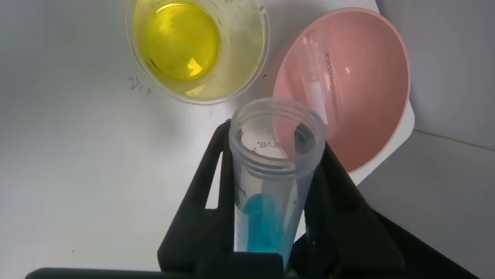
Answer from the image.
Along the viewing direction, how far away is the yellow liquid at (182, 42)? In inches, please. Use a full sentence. Measured from the camera, the yellow liquid at (182, 42) is 8.9 inches away.
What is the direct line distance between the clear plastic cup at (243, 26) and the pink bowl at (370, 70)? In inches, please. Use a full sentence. The Euclidean distance from the clear plastic cup at (243, 26) to the pink bowl at (370, 70) measures 5.5 inches.
